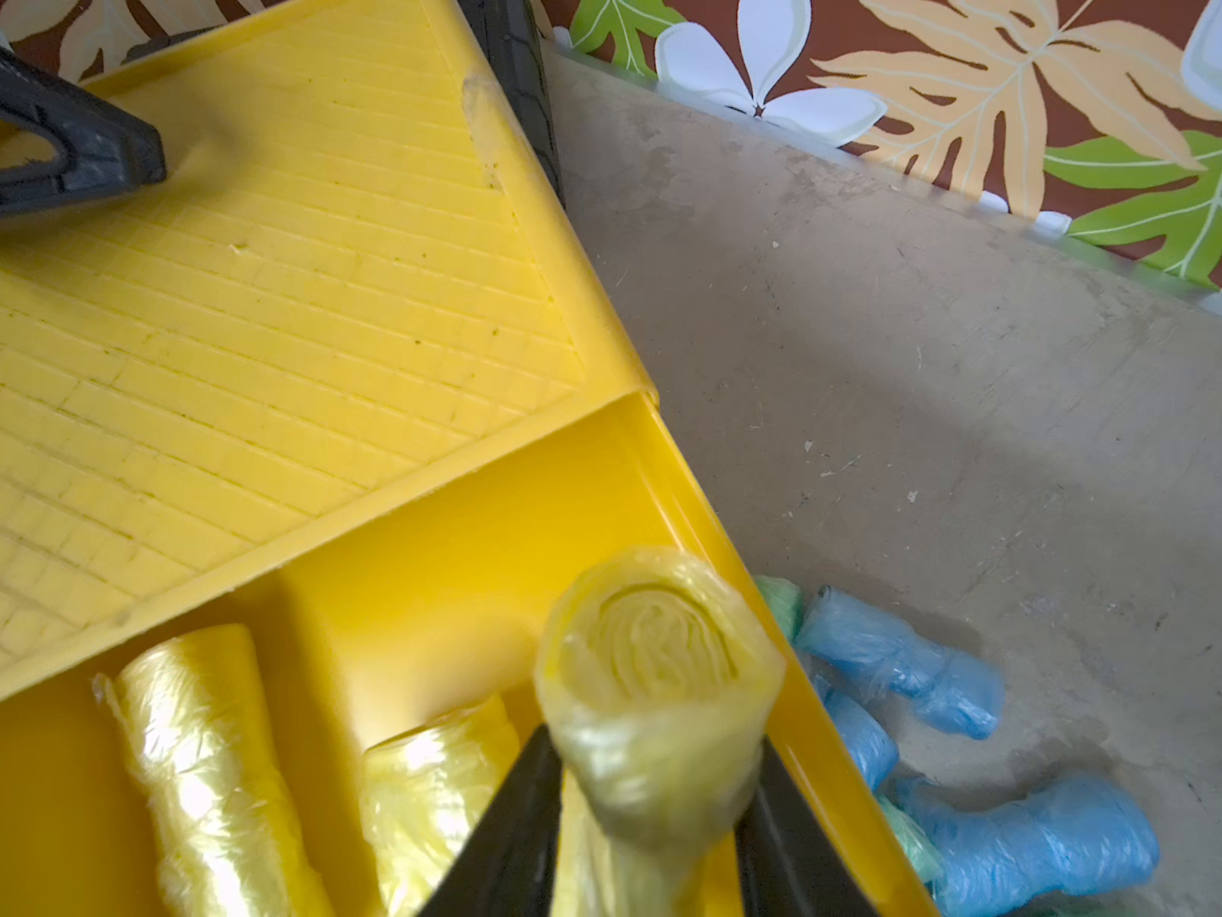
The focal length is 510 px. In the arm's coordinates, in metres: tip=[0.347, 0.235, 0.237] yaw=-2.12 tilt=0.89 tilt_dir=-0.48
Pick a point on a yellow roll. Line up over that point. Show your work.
Yellow roll: pixel (185, 698)
Going straight down, the gripper lands at: (646, 750)
Offset right in the picture ≈ -0.135 m
Offset up in the picture ≈ 0.009 m
Picture right, in the arm's axes = (cos(yaw), sin(yaw)) = (cos(-2.12), sin(-2.12)) = (-0.522, -0.853)
Picture up, in the arm's axes = (-sin(yaw), cos(yaw)) = (0.853, -0.522)
Move = offset right × picture right + offset up × picture up = -0.135 × (-0.522, -0.853) + 0.009 × (0.853, -0.522) = (0.078, 0.110) m
Target = tip + move = (0.347, 0.235) + (0.078, 0.110) = (0.425, 0.345) m
Length of the move = √(0.078² + 0.110²) = 0.135 m
Lined up before the move (within 0.02 m)? 0.135 ≥ 0.02, so no
